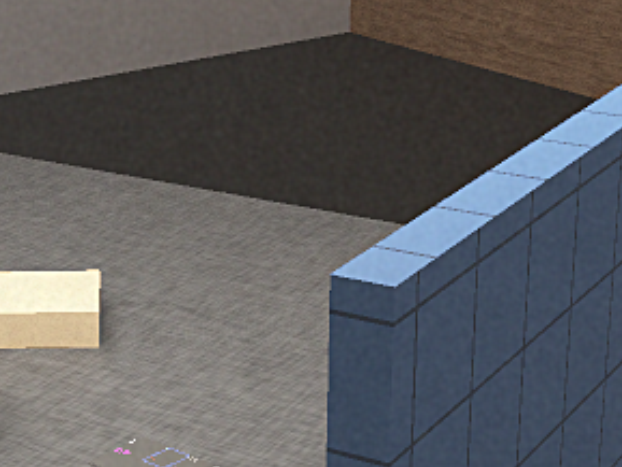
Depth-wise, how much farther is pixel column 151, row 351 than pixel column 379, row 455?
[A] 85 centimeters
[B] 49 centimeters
A
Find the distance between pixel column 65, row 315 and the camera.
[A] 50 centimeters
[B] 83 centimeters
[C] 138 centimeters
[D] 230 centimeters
C
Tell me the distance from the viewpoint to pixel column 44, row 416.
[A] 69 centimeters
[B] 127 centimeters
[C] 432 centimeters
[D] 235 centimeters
B
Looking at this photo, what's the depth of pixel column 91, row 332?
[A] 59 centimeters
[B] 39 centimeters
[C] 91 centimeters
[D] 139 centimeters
D
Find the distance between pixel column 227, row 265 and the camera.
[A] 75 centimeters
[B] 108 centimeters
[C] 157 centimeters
C
